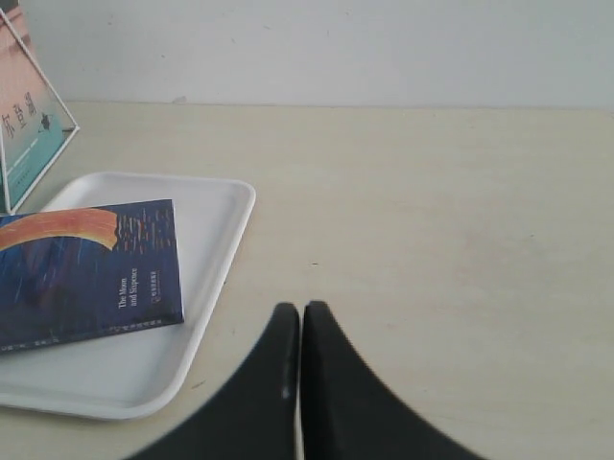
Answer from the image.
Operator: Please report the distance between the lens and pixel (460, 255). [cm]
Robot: 40.4 centimetres
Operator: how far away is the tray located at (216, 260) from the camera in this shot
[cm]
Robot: 40.0 centimetres
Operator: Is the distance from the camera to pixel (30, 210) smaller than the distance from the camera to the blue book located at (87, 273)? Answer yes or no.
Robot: no
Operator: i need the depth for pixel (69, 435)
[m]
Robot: 0.282 metres
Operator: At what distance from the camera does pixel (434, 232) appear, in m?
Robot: 0.429 metres
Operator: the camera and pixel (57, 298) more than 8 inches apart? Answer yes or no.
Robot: yes
